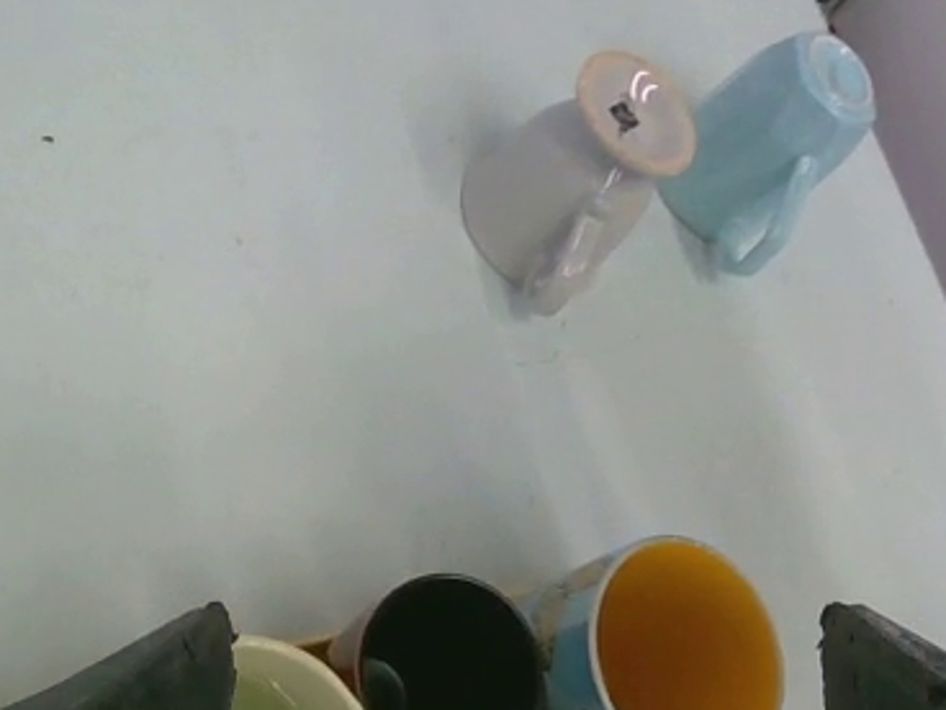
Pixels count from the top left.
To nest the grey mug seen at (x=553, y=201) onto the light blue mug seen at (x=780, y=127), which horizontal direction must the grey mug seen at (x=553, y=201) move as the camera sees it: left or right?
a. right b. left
a
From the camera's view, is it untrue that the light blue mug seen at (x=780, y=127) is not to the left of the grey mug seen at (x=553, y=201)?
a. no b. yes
a
